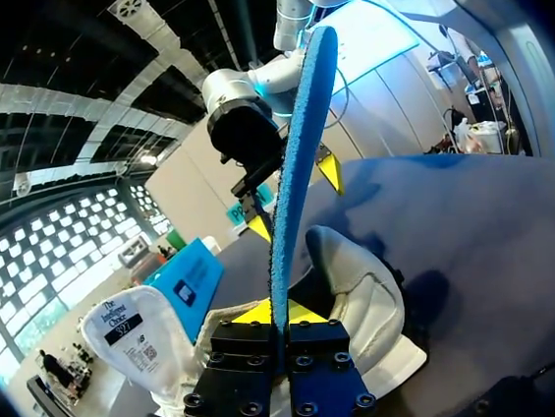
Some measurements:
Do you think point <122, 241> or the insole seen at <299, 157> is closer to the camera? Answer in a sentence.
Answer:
The closer one is the insole seen at <299, 157>.
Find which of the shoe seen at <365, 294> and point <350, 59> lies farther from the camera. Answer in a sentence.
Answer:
Point <350, 59> is deeper.
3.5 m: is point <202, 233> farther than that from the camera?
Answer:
No.
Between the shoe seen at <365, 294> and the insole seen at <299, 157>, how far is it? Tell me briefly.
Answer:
~0.08 m
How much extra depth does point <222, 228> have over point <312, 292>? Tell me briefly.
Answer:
2.31 m farther.
